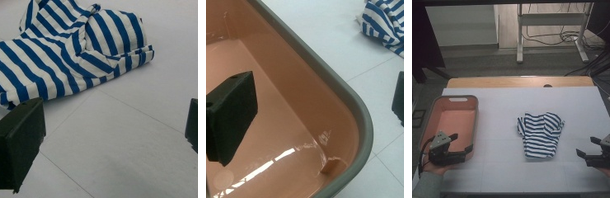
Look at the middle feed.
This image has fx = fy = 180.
Distance of pixel (311, 178) from camera < 3 in? Write 1 for yes and 0 for no.
0
From where this photo was taken, how far away is pixel (243, 140)? Tell me briefly.
The camera is 7.3 in from pixel (243, 140).
Give the depth of pixel (378, 94) relative to the camera. Tell me briefly.
That's 9.0 in.
